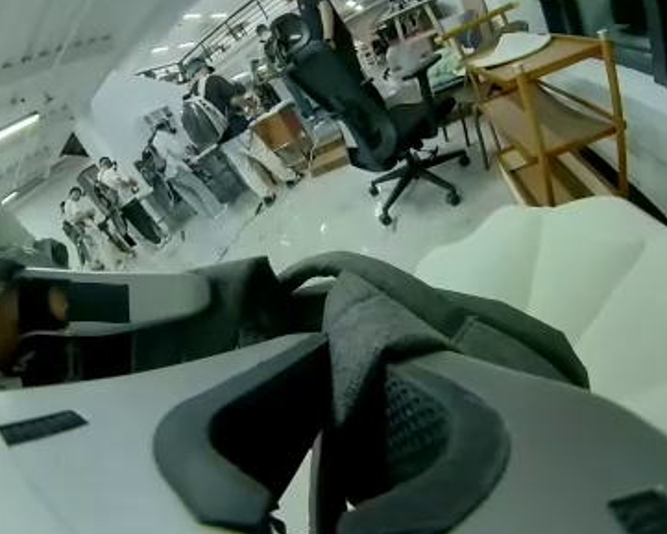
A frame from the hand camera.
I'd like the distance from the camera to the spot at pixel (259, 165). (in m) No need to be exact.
~2.76 metres
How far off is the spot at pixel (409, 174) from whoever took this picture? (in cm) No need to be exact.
~148 centimetres
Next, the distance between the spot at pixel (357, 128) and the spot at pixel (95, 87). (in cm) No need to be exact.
~445 centimetres
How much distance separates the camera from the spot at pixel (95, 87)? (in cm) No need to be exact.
~286 centimetres
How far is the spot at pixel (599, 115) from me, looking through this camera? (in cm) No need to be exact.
~52 centimetres
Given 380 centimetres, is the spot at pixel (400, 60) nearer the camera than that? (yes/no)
yes
